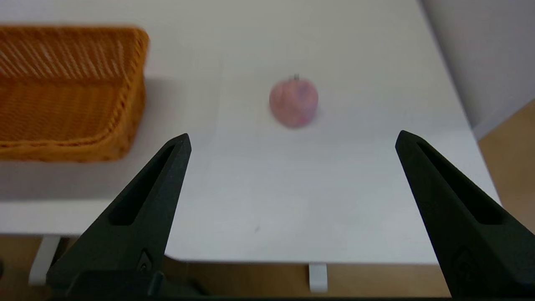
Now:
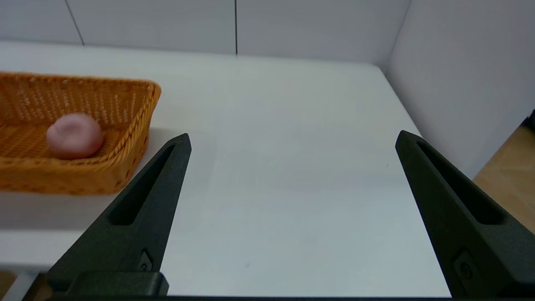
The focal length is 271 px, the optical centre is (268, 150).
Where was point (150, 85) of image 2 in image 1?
[135, 33]
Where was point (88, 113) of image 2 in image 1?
[75, 67]
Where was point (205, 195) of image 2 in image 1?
[212, 154]
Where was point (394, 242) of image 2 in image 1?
[404, 197]
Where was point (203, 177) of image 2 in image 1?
[208, 133]
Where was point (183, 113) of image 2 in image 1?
[178, 58]
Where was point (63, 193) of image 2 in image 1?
[70, 159]
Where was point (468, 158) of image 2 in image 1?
[496, 100]
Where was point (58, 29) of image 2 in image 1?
out of view
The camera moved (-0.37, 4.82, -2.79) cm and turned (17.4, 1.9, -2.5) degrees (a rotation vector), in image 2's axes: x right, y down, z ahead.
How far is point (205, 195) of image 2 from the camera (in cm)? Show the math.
Match in image 1: (212, 154)
Lens distortion: small
Corrected for the turn = (212, 154) rotated by (-17.4, -1.9, 2.5) degrees = (197, 237)
Disparity in y = 237 - 195 = 42 px
Pixels from centre = 237 - 150 = 87 px
Depth = (focal length * move down - pixels from centre * move ahead) / disparity = (271 * 4.82 - 87 * (-2.79)) / 42 = (1306.22 - (-242.73)) / 42 = 1548.95 / 42 = 36.9 cm
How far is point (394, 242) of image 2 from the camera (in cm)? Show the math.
Match in image 1: (404, 197)
Lens distortion: small
Corrected for the turn = (404, 197) rotated by (-17.4, -1.9, 2.5) degrees = (403, 294)
Disparity in y = 294 - 242 = 52 px
Pixels from centre = 294 - 150 = 144 px
Depth = (focal length * move down - pixels from centre * move ahead) / disparity = (271 * 4.82 - 144 * (-2.79)) / 52 = (1306.22 - (-401.76)) / 52 = 1707.98 / 52 = 32.8 cm
